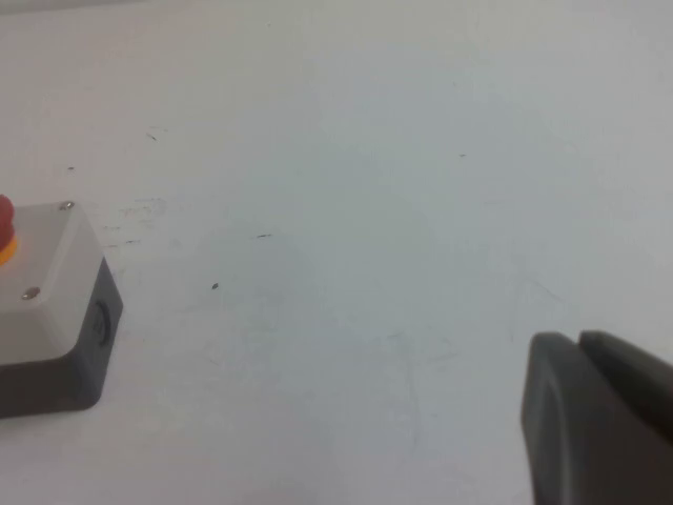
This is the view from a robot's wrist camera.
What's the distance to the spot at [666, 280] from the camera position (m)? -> 0.316 m
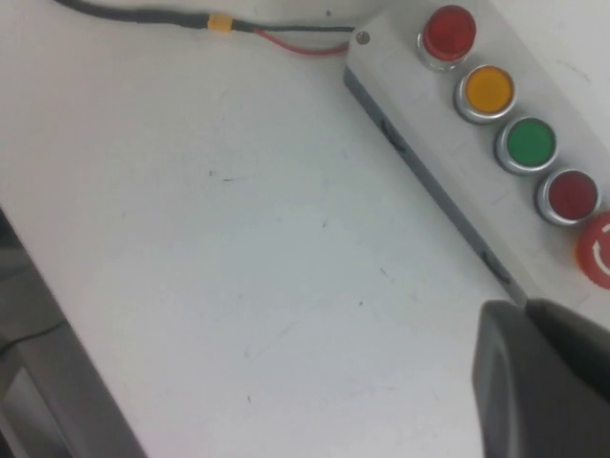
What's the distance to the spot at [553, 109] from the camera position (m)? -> 0.316 m
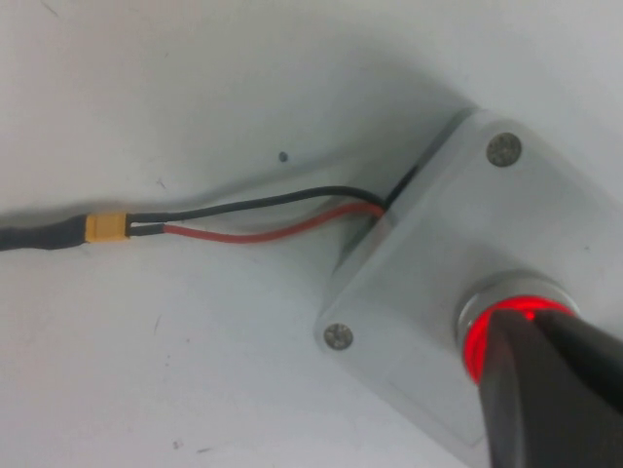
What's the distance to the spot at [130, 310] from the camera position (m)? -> 0.232 m
